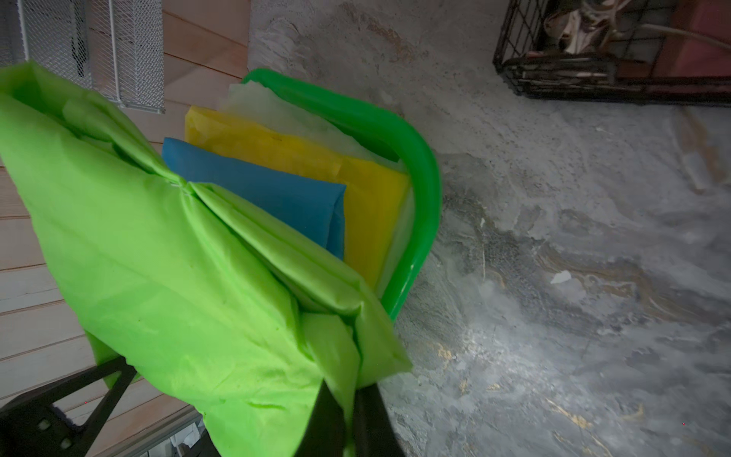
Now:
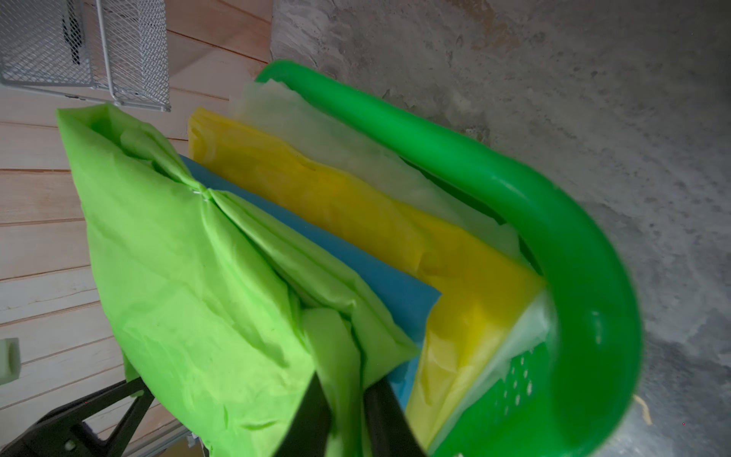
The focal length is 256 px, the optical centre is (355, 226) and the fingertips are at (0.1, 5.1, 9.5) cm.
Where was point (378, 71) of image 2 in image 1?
[331, 80]
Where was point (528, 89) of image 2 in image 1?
[423, 86]
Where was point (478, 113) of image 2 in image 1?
[397, 104]
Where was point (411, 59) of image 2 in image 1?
[353, 70]
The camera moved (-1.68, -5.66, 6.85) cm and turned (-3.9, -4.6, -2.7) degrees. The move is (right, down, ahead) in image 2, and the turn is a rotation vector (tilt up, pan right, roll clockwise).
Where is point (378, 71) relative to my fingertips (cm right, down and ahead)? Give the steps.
In image 1: (331, 80)
Lens distortion: small
Without the rotation = (331, 80) rotated by (3.9, 4.6, 2.7) degrees = (359, 56)
Parallax in x = 359 - 378 = -19 px
Pixels from centre = 359 - 355 = 4 px
Depth = (focal length × move right - pixels from centre × move ahead) / parallax = (256 × (-1.68) - 4 × 6.85) / (-19) = (-430.08 - 27.4) / (-19) = -457.48 / (-19) = 24.1 cm
Right of the camera ≈ 2.2 cm
Down from the camera ≈ -13.7 cm
From the fingertips = (right, down, depth) - fingertips = (2.2, -13.7, 24.1) - (0.1, 5.1, 9.5) = (2.1, -18.8, 14.6) cm
Between the fingers? no
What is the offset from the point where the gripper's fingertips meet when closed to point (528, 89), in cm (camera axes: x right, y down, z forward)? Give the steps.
In image 1: (423, 86)
Lens distortion: small
Without the rotation = (423, 86) rotated by (3.9, 4.6, 2.7) degrees = (456, 62)
Parallax in x = 456 - 528 = -72 px
Pixels from centre = 456 - 355 = 101 px
Depth = (focal length × move right - pixels from centre × move ahead) / parallax = (256 × (-1.68) - 101 × 6.85) / (-72) = (-430.08 - 691.85) / (-72) = -1121.93 / (-72) = 15.6 cm
Right of the camera ≈ 10.6 cm
Down from the camera ≈ -7.8 cm
From the fingertips = (right, down, depth) - fingertips = (10.6, -7.8, 15.6) - (0.1, 5.1, 9.5) = (10.5, -12.9, 6.1) cm
Between the fingers? no
